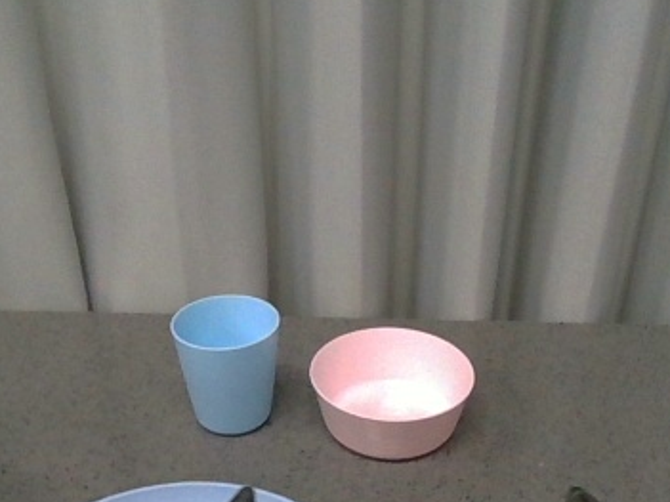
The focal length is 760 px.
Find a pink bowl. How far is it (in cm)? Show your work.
Position in the image: (394, 384)
Opposite edges: (317, 393), (470, 393)
Size in pixels = 470 - 317 = 153 px
True size: about 11.4 cm
Distance from the camera = focal length * true size / size in pixels = 760 * 11.4 / 153 = 56.6 cm
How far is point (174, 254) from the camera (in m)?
0.696
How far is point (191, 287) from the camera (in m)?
0.708
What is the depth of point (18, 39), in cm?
59.6
